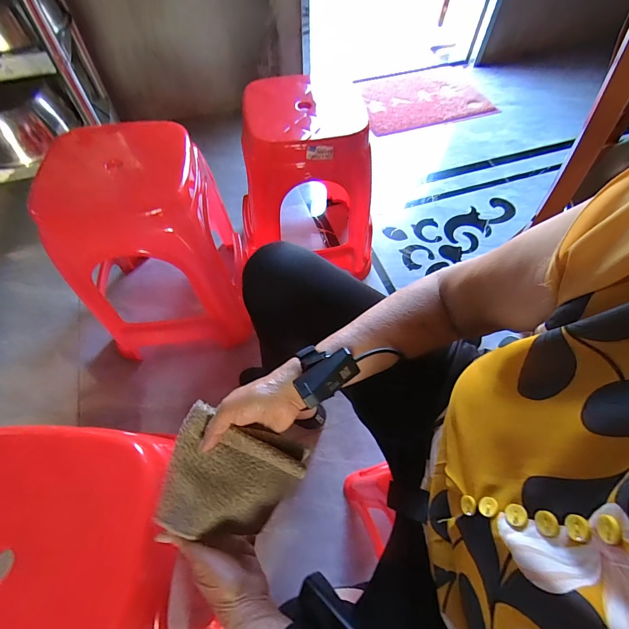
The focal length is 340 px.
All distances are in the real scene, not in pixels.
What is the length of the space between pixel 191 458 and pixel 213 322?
0.547 metres

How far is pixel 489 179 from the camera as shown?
52.38 inches

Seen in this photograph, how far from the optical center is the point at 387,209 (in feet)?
4.110

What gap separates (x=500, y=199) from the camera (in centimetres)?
126.5

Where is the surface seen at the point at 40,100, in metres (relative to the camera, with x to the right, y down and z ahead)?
(-0.882, -0.691, 1.109)

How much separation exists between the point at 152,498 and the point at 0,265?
4.059ft

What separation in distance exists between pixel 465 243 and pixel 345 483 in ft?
2.803

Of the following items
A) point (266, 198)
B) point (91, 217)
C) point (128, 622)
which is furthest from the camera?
point (266, 198)

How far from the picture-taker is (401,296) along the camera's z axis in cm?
41.7

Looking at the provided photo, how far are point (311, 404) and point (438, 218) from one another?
3.561 ft

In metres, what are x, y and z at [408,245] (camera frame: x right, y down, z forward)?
(0.321, -0.235, 1.172)

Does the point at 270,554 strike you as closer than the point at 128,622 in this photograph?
No

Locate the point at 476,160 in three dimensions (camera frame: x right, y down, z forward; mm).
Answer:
(658, -626, 1398)

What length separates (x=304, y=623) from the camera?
347mm

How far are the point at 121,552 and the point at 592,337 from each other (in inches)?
19.88

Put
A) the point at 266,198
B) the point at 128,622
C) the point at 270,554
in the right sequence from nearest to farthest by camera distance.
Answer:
the point at 128,622, the point at 270,554, the point at 266,198

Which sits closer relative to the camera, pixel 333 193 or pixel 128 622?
pixel 128 622

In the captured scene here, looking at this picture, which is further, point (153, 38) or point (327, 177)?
point (153, 38)

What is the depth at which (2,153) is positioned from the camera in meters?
1.114

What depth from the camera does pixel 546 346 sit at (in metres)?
0.226

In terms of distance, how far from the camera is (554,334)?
222 mm

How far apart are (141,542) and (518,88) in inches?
82.24

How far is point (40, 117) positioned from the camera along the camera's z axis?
3.687 ft
